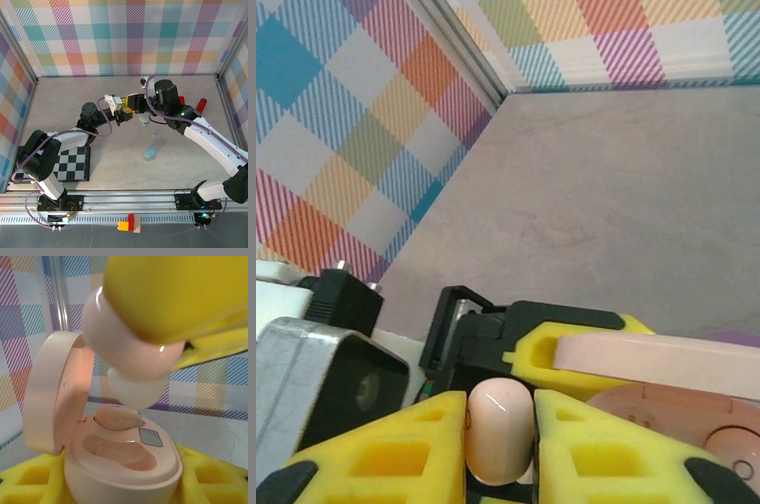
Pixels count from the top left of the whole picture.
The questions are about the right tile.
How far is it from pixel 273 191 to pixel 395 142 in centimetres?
21.1

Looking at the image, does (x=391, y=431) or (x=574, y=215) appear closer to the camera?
(x=391, y=431)

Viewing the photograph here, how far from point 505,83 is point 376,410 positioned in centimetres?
78.0

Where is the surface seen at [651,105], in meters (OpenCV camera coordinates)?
(0.191, -0.194, 0.581)

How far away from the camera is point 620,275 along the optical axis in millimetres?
469

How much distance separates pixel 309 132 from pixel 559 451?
2.202 feet

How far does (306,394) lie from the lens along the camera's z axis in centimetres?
9.1

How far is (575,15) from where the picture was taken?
59.2 centimetres

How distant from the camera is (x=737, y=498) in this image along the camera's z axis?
0.055m

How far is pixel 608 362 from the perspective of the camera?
0.091 metres

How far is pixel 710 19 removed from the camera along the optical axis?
49.4cm

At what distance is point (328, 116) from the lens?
0.643 meters

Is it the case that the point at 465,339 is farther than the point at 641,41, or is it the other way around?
the point at 641,41

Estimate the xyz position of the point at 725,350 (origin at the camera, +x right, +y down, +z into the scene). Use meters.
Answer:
(0.040, 0.018, 0.082)

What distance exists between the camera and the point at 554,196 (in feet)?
1.925

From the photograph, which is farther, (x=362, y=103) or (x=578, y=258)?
(x=362, y=103)

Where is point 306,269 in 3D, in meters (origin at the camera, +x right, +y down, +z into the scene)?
(-0.317, 0.028, 0.671)

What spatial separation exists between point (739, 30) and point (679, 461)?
21.95 inches

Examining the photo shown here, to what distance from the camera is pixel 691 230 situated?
0.453m

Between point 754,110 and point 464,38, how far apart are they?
0.480 metres

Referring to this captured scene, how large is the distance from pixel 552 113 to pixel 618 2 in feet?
0.624

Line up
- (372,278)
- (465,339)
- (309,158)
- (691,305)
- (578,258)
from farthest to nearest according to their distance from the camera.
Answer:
1. (372,278)
2. (309,158)
3. (578,258)
4. (691,305)
5. (465,339)

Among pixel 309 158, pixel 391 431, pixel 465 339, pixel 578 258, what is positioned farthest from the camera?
pixel 309 158
